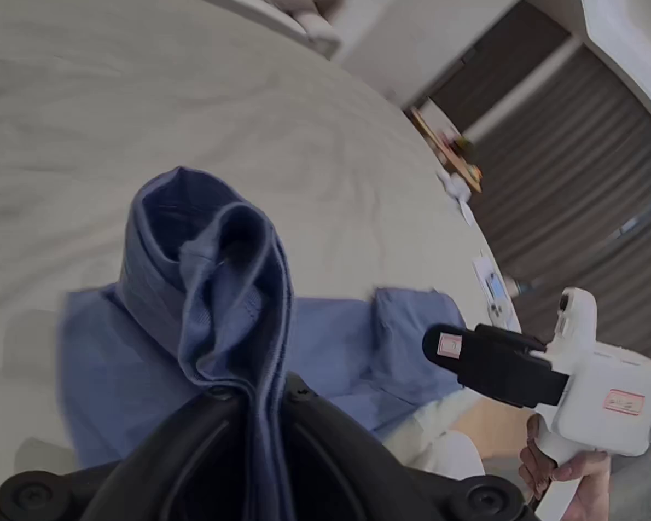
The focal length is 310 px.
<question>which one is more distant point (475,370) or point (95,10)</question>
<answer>Point (95,10)</answer>
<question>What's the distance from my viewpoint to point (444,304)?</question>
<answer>18.7in</answer>
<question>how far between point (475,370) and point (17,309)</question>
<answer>13.7in</answer>
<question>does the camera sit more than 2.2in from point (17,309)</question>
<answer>Yes</answer>
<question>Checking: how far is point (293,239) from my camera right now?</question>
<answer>14.4in</answer>
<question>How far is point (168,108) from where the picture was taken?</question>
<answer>12.9in</answer>
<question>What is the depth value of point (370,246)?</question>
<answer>18.8in</answer>
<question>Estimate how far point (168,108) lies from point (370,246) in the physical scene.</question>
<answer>13.8in</answer>
